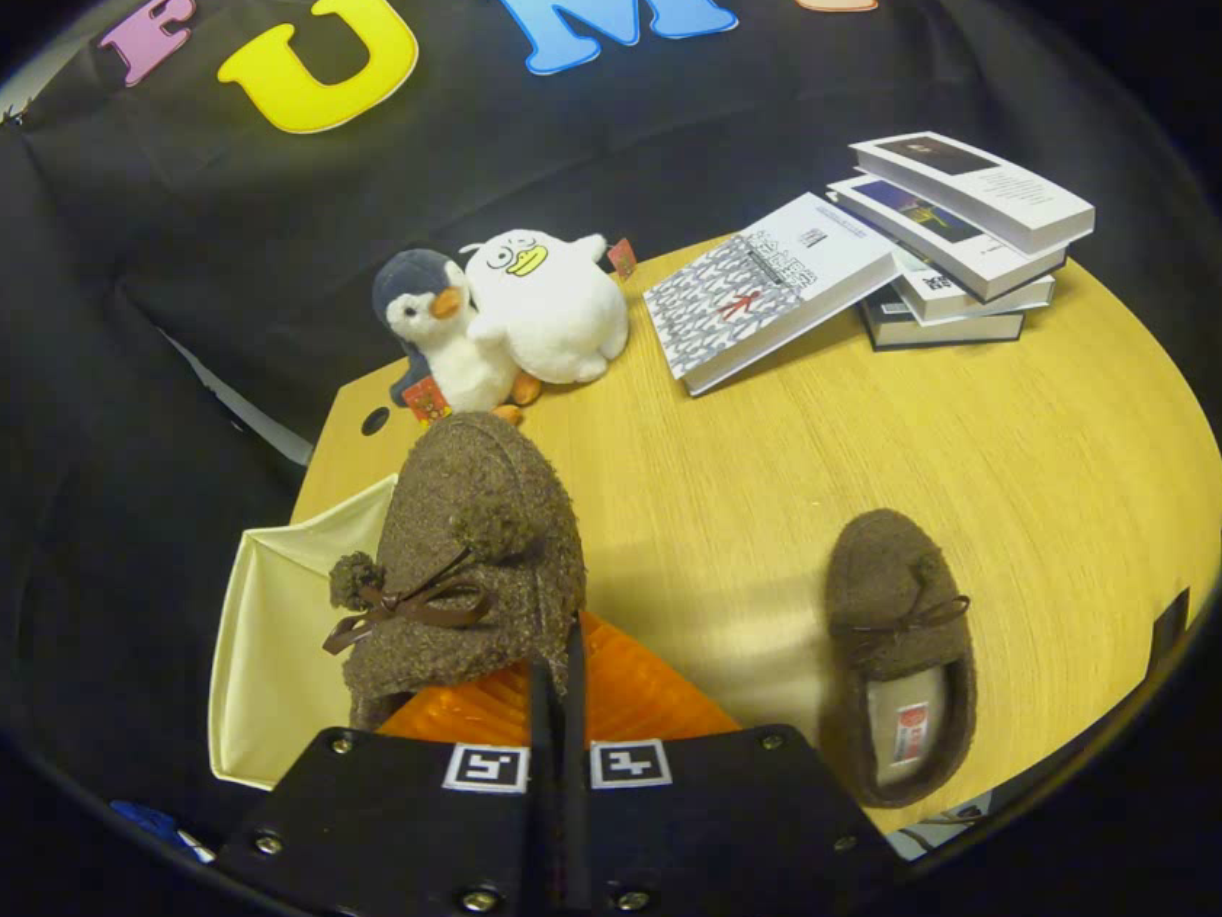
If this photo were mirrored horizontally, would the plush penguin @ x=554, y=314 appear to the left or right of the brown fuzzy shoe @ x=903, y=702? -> right
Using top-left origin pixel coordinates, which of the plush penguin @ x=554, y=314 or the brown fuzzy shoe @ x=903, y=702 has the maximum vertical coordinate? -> the brown fuzzy shoe
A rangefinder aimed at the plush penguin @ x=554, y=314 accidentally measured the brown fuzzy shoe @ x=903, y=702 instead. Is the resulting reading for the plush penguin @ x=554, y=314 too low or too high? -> too low
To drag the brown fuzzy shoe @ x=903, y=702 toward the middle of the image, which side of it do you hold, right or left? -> left
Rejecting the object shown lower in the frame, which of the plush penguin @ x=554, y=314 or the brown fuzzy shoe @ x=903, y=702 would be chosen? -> the plush penguin
